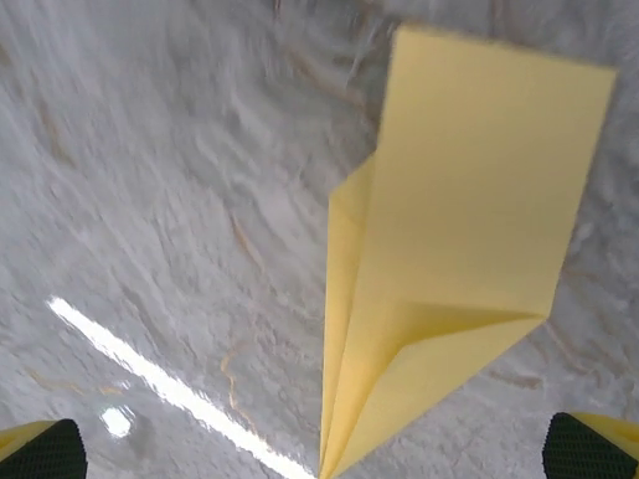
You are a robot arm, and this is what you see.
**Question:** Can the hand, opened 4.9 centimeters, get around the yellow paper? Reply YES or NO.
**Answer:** NO

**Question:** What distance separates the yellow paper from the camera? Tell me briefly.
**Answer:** It's about 18.6 centimeters away.

